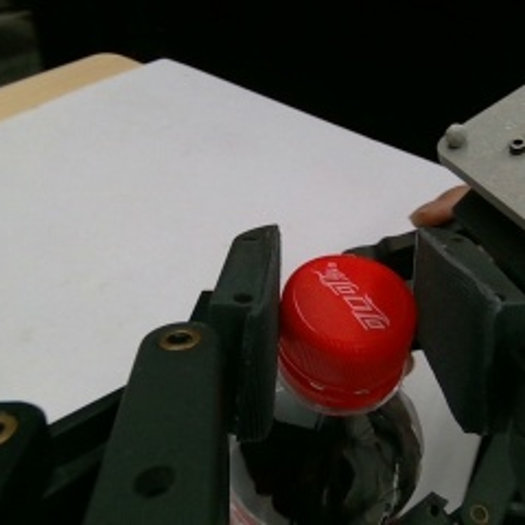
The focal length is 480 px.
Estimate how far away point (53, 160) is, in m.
0.421
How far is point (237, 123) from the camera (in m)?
0.518
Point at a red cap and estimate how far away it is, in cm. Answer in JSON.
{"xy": [348, 309], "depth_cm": 9.7}
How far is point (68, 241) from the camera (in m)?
0.358
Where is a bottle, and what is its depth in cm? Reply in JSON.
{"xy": [335, 366], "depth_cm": 9.0}
